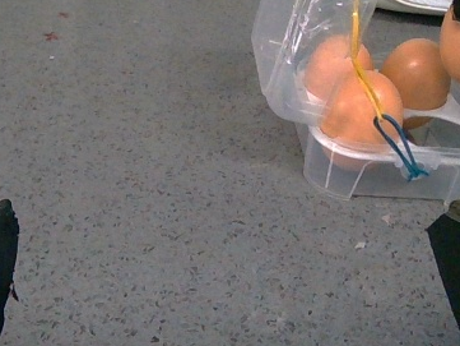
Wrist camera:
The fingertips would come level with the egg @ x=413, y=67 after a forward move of 18.4 centimeters.
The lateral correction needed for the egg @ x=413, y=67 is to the right.
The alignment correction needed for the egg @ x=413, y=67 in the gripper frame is 12.4 centimeters right and 5.2 centimeters down.
